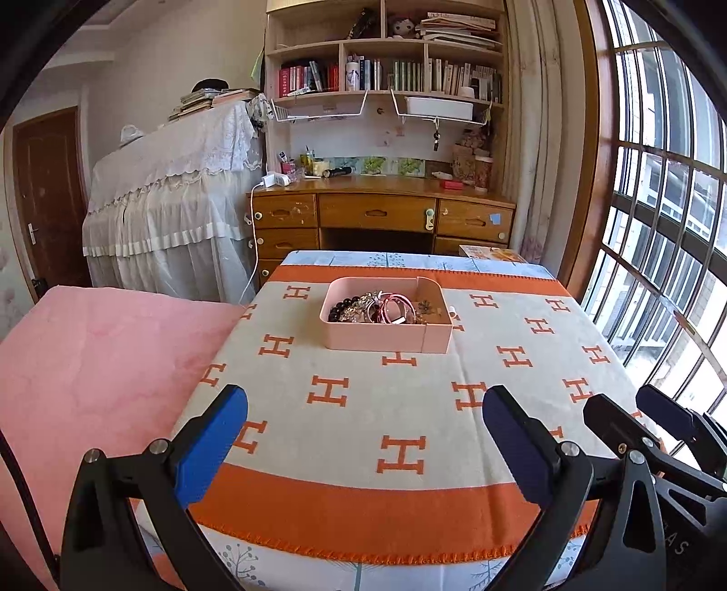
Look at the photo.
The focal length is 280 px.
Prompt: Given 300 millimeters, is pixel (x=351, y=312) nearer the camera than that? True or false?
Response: false

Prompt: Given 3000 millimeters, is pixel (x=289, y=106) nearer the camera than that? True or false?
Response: true

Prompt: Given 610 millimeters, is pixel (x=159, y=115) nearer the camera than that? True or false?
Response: false

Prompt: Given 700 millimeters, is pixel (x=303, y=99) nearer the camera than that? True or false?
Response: false

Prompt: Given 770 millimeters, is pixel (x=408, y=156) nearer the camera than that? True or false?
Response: false

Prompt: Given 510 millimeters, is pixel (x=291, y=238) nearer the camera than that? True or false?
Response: false

